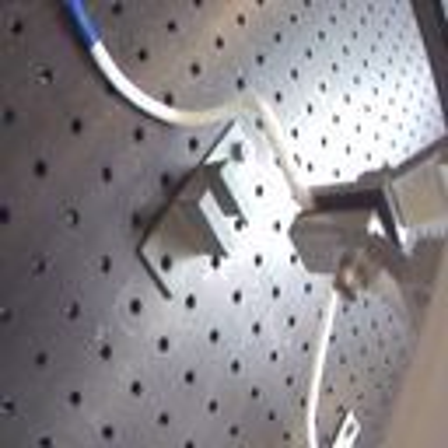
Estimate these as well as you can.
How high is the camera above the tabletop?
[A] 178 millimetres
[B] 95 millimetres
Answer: [A] 178 millimetres
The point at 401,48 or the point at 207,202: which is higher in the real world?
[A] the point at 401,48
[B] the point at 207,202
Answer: [B] the point at 207,202
